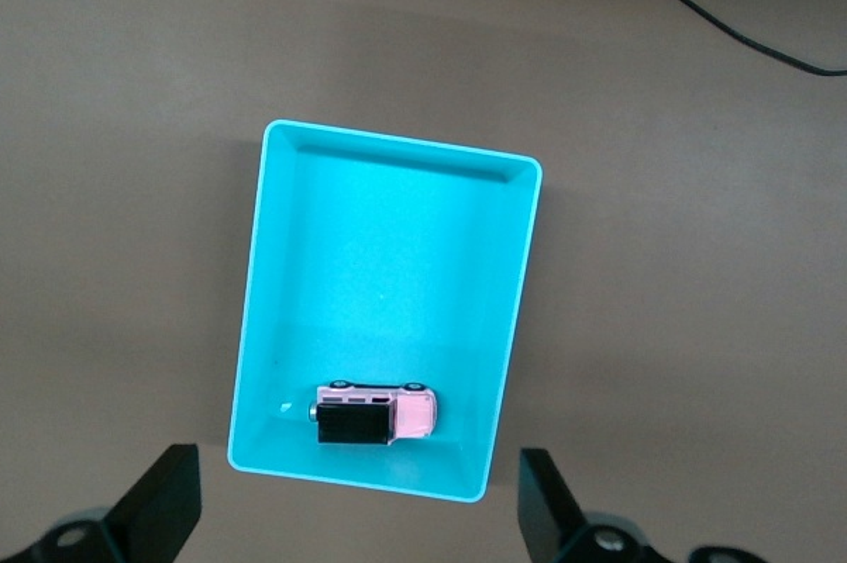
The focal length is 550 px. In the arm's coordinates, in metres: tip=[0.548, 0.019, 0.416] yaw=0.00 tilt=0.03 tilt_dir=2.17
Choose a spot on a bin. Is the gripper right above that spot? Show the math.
Bin: at (384, 259)
Spot straight below the gripper: (392, 281)
Offset right in the image ≈ -0.009 m
Offset up in the image ≈ 0.023 m
Image right, in the arm's axes = (cos(yaw), sin(yaw)) = (cos(0.00), sin(0.00)) = (1.000, 0.000)
Image up, in the arm's axes = (-sin(yaw), cos(yaw)) = (0.000, 1.000)
Move = offset right · image right + offset up · image up = -0.009 · (1.000, 0.000) + 0.023 · (0.000, 1.000) = (-0.009, 0.023) m
New position = tip + move = (0.548, 0.019) + (-0.009, 0.023) = (0.539, 0.042) m
Length of the move = √((-0.009)² + 0.023²) = 0.025 m
Lined up (within 0.02 m)? 0.025 ≥ 0.02, so no
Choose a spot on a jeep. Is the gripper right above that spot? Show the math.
Jeep: at (375, 415)
Spot straight below the gripper: (392, 281)
Offset right in the image ≈ -0.018 m
Offset up in the image ≈ -0.130 m
Image right, in the arm's axes = (cos(yaw), sin(yaw)) = (cos(0.00), sin(0.00)) = (1.000, 0.000)
Image up, in the arm's axes = (-sin(yaw), cos(yaw)) = (0.000, 1.000)
Move = offset right · image right + offset up · image up = -0.018 · (1.000, 0.000) + (-0.130) · (0.000, 1.000) = (-0.018, -0.130) m
New position = tip + move = (0.548, 0.019) + (-0.018, -0.130) = (0.530, -0.111) m
Length of the move = √((-0.018)² + (-0.130)²) = 0.131 m
Lined up (within 0.02 m)? 0.131 ≥ 0.02, so no
